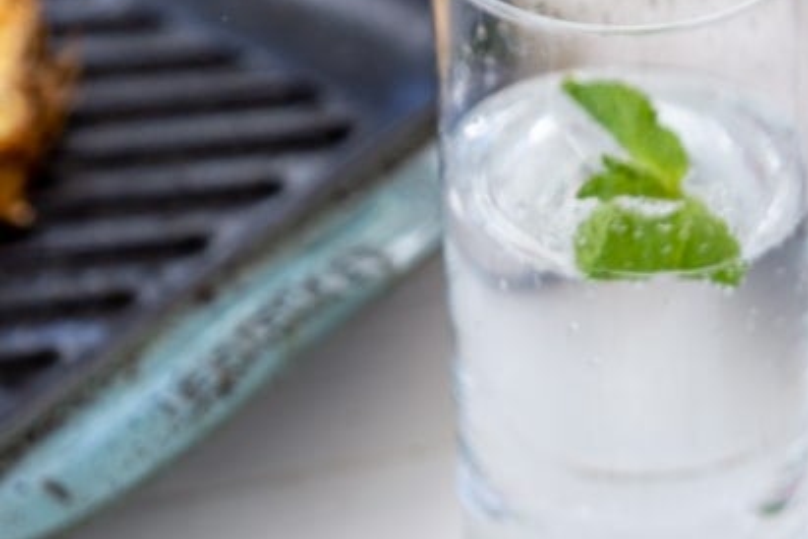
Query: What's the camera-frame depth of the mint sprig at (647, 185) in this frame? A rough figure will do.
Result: 64 cm.
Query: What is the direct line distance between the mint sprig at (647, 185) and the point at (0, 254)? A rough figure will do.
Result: 18 cm.
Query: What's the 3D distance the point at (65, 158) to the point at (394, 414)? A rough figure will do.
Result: 9 cm.
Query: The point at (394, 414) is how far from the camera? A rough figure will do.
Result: 78 cm.
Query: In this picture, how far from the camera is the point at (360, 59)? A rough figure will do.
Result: 81 cm.
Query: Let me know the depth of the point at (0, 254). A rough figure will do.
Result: 76 cm.
